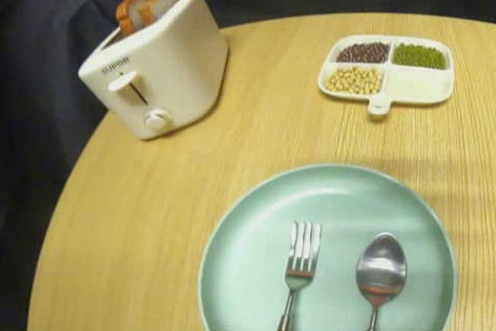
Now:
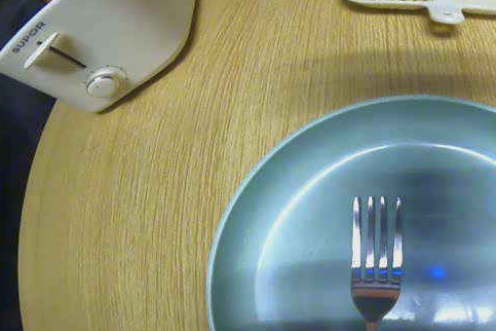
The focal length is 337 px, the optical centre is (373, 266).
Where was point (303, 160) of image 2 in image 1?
[273, 195]
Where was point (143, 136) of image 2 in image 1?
[175, 165]
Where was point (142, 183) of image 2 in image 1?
[169, 196]
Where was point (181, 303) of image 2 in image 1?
[179, 275]
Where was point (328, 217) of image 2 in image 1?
[281, 229]
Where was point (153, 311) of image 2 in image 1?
[157, 280]
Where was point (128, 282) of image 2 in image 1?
[144, 259]
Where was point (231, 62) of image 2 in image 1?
[242, 126]
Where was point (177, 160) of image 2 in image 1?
[196, 185]
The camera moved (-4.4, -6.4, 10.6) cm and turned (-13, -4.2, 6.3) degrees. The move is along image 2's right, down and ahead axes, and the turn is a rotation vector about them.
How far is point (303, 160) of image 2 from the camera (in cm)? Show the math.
Same point in image 1: (273, 195)
Lens distortion: too large to triangulate
Depth by eye ≈ 15.6 cm
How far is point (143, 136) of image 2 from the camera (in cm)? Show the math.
Same point in image 1: (175, 165)
Lens distortion: too large to triangulate
Depth by eye ≈ 19.5 cm
